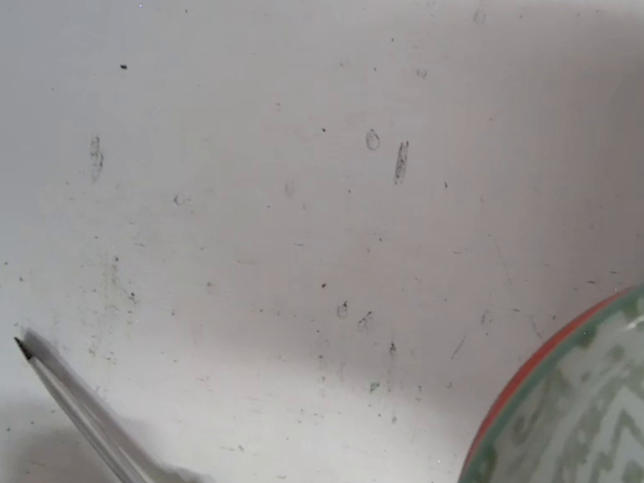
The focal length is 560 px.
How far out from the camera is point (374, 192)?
0.569 ft

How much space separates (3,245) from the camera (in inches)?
8.42

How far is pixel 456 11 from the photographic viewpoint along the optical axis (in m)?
0.169

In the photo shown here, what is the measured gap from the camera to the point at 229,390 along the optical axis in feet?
0.603

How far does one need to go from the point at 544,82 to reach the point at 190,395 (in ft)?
0.458

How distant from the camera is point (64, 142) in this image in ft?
0.686

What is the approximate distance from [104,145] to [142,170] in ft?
0.049

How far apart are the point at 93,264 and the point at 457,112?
4.88 inches

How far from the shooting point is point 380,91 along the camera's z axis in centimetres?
17.5

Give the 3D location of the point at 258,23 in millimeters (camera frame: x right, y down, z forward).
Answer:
(-16, -60, 190)

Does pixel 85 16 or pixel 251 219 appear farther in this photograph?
pixel 85 16

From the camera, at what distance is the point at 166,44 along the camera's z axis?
0.200 m

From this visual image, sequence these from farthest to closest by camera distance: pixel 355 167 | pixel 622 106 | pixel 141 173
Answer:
pixel 141 173 → pixel 355 167 → pixel 622 106

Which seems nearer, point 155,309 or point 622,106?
point 622,106

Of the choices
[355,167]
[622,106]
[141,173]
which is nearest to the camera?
[622,106]

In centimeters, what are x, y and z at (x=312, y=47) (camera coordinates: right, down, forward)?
(-0.1, -5.3, 18.4)

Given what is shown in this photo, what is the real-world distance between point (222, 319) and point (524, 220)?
0.318 ft

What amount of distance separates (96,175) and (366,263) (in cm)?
9.2

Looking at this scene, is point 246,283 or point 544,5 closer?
point 544,5

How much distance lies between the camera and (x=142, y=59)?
202 millimetres

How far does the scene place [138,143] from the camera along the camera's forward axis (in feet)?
0.658

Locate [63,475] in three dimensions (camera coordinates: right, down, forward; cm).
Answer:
(-8.3, 7.3, 20.1)

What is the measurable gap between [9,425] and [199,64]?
0.127 metres
